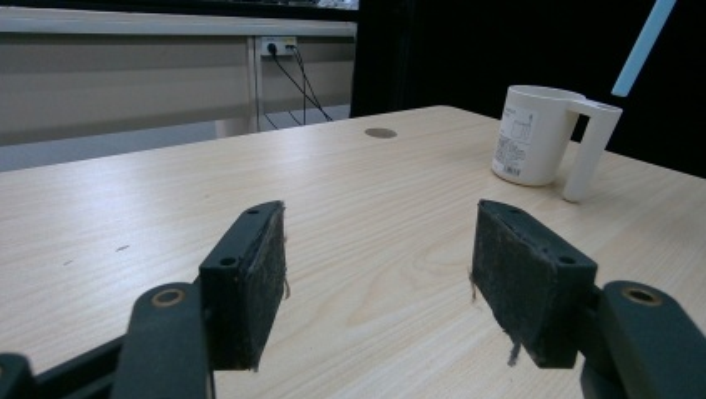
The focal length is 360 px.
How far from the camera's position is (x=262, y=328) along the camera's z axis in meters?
0.082

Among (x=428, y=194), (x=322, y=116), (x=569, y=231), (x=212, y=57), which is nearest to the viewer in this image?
(x=569, y=231)

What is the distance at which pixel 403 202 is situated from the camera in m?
0.353

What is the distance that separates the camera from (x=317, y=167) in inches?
16.33

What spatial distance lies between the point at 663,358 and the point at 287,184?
0.343 meters

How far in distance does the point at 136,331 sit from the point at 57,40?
1.531 meters

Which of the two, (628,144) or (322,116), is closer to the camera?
(628,144)

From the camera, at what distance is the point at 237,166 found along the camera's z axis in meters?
0.408

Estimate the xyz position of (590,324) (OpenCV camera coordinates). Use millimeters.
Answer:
(44, 23, 67)

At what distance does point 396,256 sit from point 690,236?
280 millimetres

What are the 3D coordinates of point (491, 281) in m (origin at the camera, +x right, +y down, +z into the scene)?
(0.037, 0.022, 0.096)

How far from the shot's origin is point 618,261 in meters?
0.286

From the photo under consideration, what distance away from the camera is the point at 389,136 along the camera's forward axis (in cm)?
53.5

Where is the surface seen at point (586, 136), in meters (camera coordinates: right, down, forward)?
(0.223, -0.061, 0.344)

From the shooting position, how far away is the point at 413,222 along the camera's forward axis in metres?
0.320

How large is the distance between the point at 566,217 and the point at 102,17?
4.845 feet

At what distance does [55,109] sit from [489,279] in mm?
1580

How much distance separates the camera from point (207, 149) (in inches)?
17.63

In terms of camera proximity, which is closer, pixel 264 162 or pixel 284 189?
pixel 284 189

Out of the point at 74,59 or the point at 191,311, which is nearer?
the point at 191,311

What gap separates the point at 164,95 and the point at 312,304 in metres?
1.467

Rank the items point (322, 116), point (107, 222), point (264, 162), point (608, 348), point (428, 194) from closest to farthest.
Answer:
1. point (608, 348)
2. point (107, 222)
3. point (428, 194)
4. point (264, 162)
5. point (322, 116)

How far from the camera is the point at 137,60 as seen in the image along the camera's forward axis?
1312 millimetres
